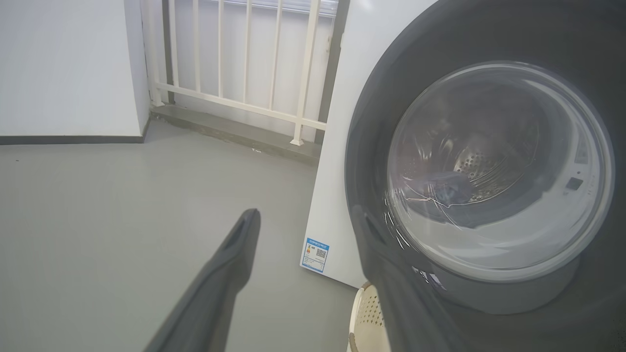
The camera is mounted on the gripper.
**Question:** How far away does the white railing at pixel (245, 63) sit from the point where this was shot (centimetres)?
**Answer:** Approx. 138.0 centimetres.

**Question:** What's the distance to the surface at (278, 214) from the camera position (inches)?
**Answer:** Approx. 38.7 inches.

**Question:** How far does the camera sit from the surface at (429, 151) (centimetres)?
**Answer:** Approx. 51.3 centimetres.

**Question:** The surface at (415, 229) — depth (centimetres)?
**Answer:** Approx. 57.9 centimetres.

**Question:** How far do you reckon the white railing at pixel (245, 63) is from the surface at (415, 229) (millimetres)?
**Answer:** Approx. 1324 millimetres.

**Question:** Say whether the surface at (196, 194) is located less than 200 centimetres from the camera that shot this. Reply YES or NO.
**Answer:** YES.

